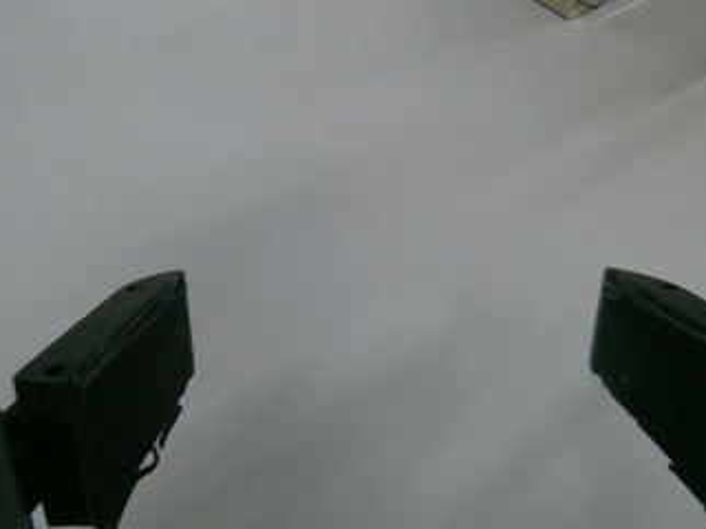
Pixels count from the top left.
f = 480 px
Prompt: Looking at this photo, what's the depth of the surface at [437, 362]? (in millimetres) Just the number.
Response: 137

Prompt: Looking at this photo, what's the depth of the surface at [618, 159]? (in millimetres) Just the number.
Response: 183

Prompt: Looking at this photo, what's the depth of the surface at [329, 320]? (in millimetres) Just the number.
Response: 144

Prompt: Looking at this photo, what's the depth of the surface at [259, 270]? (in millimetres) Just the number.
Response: 153

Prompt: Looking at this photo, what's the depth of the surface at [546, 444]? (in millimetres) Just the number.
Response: 125

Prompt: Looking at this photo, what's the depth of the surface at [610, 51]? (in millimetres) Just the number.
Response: 221

